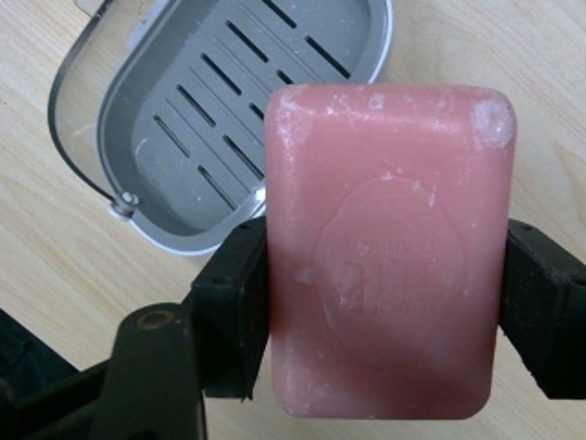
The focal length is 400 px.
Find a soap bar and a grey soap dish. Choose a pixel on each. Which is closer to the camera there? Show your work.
Soap bar: at (389, 154), depth: about 7.8 cm
Grey soap dish: at (176, 66), depth: about 16.1 cm
Compare the depths: 7.8 < 16.1
Closer: soap bar
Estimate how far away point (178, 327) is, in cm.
6.6
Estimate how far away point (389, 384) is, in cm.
8.8
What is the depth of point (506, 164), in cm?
7.9
